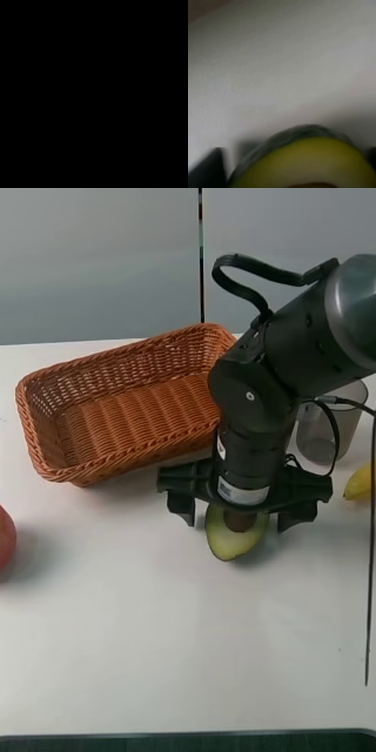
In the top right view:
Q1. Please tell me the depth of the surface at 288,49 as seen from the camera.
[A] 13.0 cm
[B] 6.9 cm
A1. [A]

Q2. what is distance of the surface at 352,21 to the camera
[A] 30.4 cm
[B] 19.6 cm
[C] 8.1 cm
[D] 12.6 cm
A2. [D]

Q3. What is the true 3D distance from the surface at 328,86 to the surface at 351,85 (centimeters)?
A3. 1.2 cm

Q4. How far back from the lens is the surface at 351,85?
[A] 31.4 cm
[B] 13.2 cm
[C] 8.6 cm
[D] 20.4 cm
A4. [B]

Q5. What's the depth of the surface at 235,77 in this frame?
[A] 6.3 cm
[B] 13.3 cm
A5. [B]

